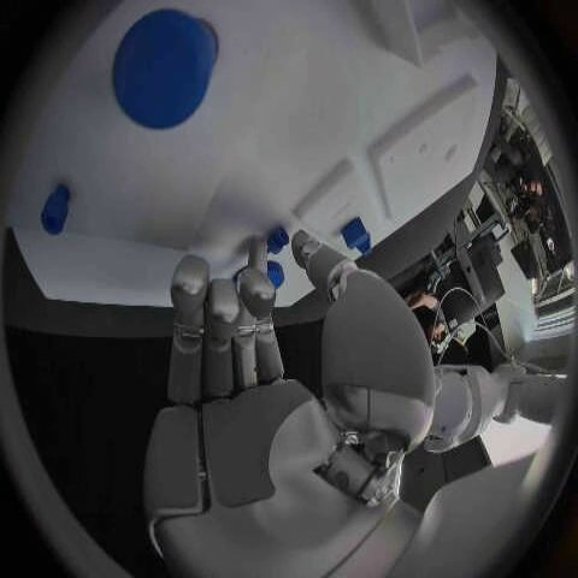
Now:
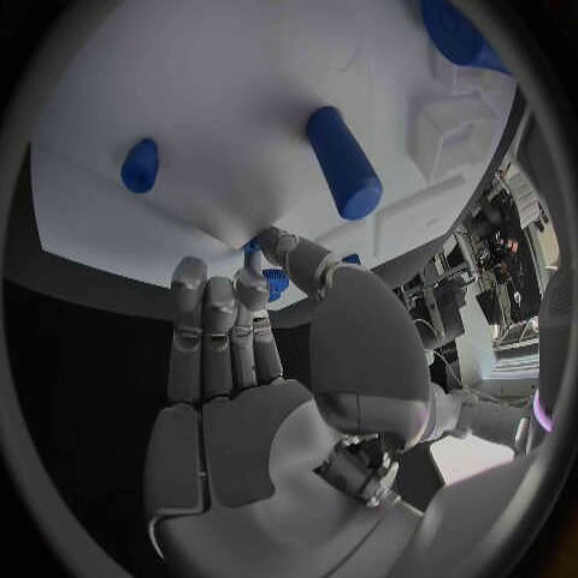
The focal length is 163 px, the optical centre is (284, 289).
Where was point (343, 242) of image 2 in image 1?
[333, 204]
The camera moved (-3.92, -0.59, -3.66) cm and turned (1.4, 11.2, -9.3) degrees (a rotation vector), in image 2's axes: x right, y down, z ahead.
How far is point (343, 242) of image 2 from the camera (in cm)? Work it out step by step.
Same point in image 1: (333, 204)
Lens distortion: too large to triangulate
Depth ≈ 15.7 cm
